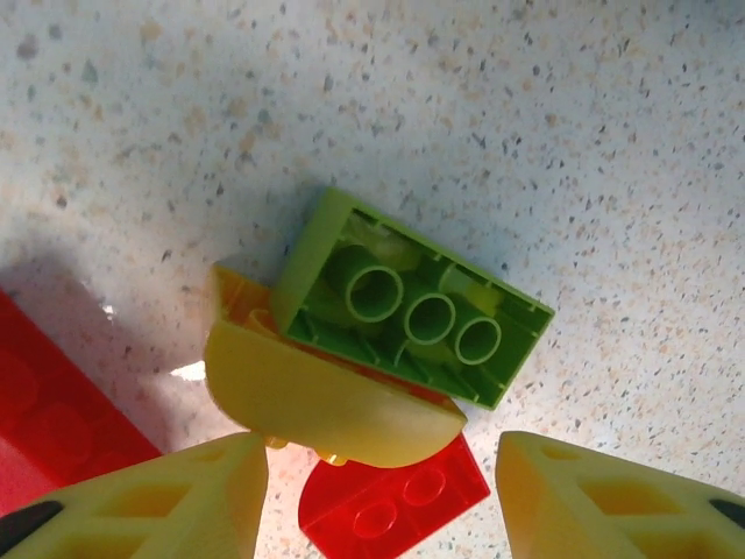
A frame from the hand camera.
If the goal is to widen the gap to the small red brick at <390, 503>, should the gripper travel up or down in the image?
(1) down (2) up
(2)
Is the upturned green brick at <413, 297> situated farther than 7 centimeters from the tips of the gripper's fingers, straight-line?
(1) No (2) Yes
(1)
